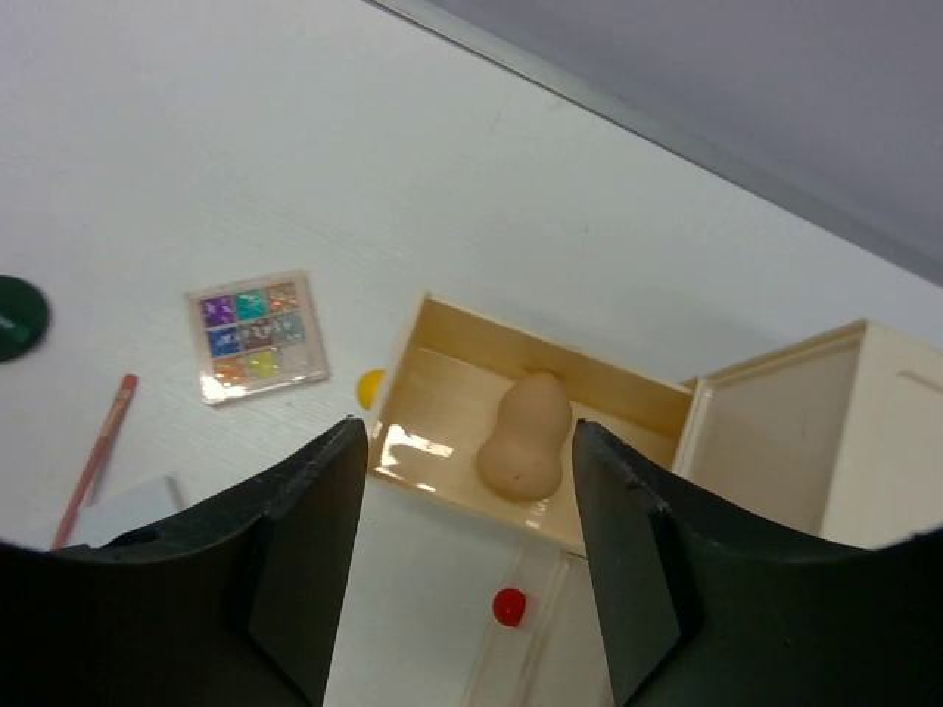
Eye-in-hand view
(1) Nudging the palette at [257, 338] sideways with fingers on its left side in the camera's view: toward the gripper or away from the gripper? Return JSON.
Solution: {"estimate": "toward the gripper"}
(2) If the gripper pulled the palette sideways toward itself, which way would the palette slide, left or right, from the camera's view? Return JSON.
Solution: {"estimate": "right"}
